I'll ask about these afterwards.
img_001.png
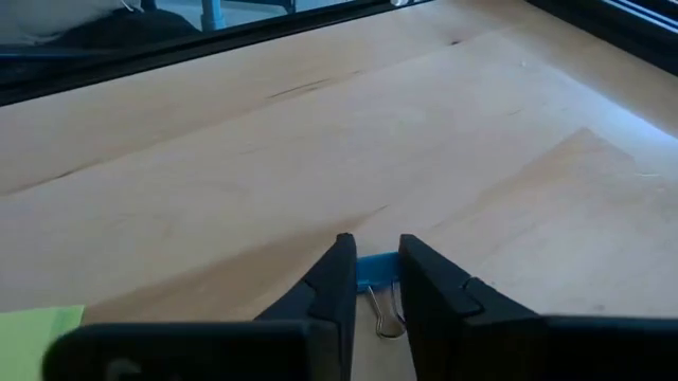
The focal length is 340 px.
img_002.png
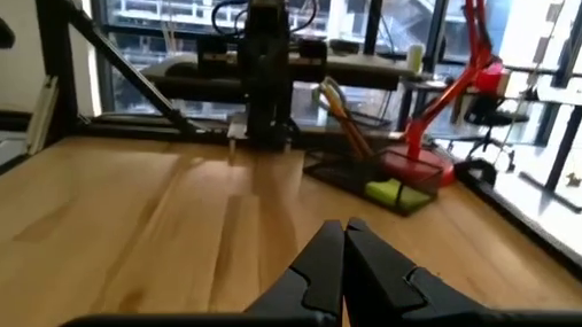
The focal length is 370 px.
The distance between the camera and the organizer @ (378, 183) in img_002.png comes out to 58.9 centimetres.
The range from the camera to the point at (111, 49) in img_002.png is 66.8 centimetres.
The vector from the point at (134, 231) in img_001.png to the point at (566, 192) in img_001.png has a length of 15.7 centimetres.
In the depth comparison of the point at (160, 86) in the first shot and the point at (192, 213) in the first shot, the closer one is the point at (192, 213) in the first shot.
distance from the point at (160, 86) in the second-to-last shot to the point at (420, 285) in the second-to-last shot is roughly 14.1 centimetres
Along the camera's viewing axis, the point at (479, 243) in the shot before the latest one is 11.7 centimetres out.
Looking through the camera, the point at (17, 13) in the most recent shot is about 239.1 centimetres away.
